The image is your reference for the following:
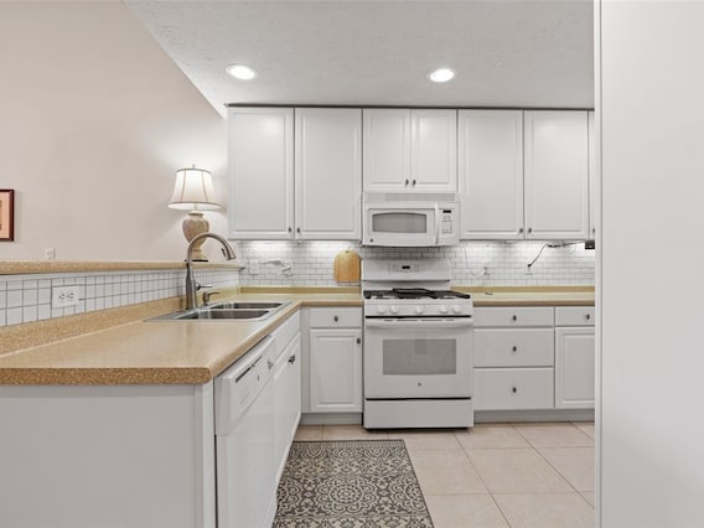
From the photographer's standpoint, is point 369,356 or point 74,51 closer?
point 369,356

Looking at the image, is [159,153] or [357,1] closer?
[357,1]

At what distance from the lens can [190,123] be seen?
3.52 metres

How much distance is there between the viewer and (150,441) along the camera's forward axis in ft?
2.90

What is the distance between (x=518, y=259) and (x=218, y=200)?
264 cm

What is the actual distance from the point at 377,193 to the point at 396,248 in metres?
0.53

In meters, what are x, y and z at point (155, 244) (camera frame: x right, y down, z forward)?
(-1.73, -0.17, 3.48)

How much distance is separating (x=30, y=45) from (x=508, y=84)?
4.23 metres

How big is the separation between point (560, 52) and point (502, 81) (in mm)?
411

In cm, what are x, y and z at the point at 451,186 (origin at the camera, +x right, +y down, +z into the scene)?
(78, -61, 305)

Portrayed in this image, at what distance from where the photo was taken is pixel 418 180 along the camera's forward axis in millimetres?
3054

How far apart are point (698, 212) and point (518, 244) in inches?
109

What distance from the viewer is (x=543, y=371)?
274 cm

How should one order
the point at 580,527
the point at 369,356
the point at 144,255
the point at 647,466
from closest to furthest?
the point at 647,466
the point at 580,527
the point at 369,356
the point at 144,255

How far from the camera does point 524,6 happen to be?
190 centimetres

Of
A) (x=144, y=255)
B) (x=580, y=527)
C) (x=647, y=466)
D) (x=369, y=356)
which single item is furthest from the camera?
(x=144, y=255)

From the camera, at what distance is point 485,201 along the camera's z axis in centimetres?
307

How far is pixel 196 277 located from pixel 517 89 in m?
2.52

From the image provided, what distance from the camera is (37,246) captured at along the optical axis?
3.52 m

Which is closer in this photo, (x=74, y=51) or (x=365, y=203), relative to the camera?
(x=365, y=203)

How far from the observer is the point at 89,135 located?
357 centimetres

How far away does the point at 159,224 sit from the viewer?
3.48m

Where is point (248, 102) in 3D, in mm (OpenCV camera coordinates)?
(-779, -1221, 2969)
